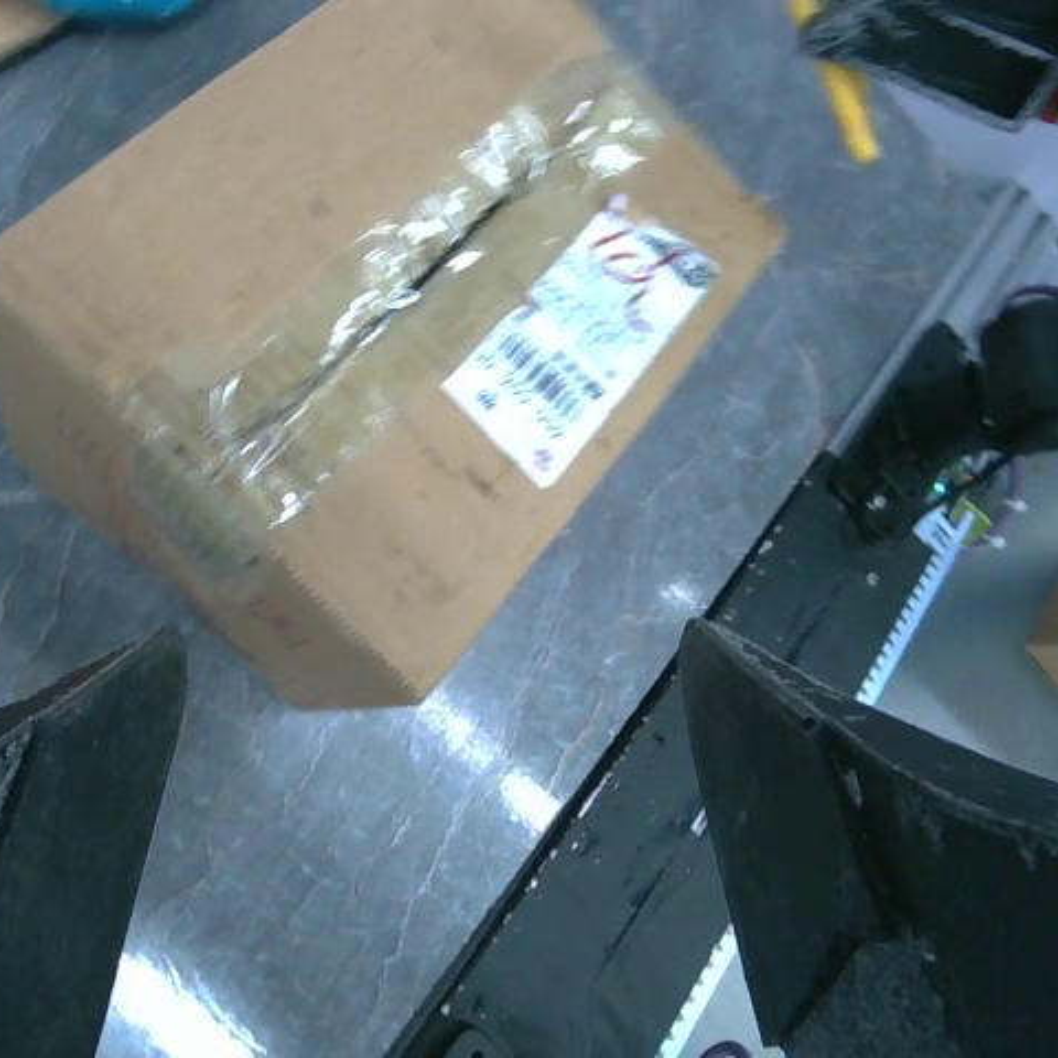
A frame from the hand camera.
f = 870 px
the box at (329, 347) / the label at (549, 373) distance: 80 mm
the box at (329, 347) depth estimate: 275 mm
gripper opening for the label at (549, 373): 51 mm
